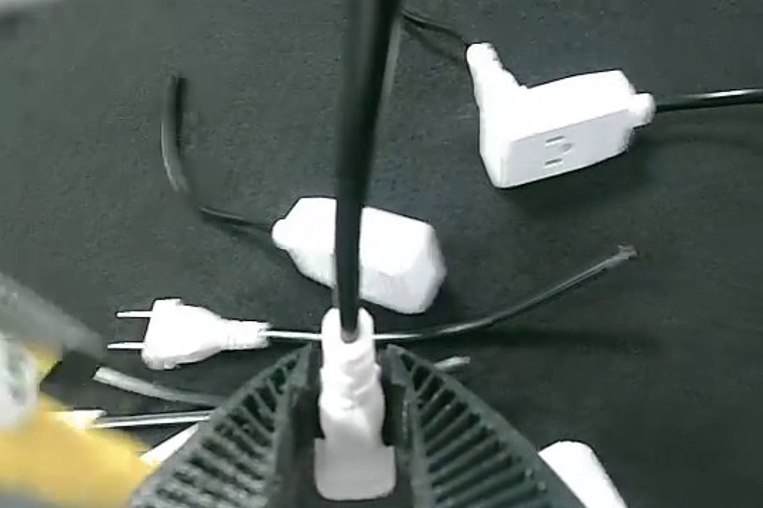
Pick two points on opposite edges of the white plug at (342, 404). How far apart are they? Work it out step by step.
Actual size ≈ 1.2 cm
Edges: (319, 404), (384, 404)
Size in pixels = 384 - 319 = 65 px
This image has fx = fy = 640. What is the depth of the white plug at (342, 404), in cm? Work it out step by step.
Distance = focal length · actual size / size in pixels = 640 · 1.2 / 65 = 11.8 cm
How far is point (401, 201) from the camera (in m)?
0.243
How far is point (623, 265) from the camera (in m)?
0.212
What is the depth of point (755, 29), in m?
0.249
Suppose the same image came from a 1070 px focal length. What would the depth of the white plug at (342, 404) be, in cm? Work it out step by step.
Distance = focal length · actual size / size in pixels = 1070 · 1.2 / 65 = 19.8 cm
